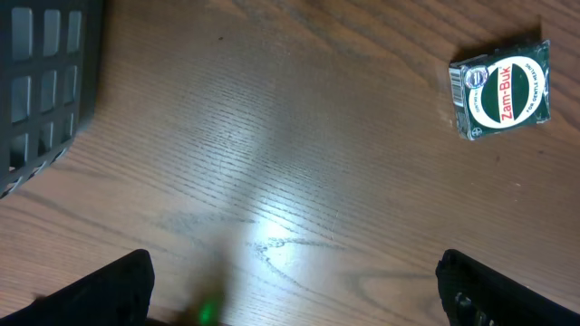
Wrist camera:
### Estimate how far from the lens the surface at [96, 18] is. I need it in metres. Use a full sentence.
The range from the camera to the surface at [96, 18] is 0.227 m.

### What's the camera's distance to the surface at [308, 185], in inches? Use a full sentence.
Along the camera's viewing axis, the surface at [308, 185] is 11.4 in out.

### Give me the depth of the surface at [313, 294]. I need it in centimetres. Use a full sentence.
Along the camera's viewing axis, the surface at [313, 294] is 34.6 cm out.

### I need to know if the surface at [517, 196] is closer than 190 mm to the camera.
no

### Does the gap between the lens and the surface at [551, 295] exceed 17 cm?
yes

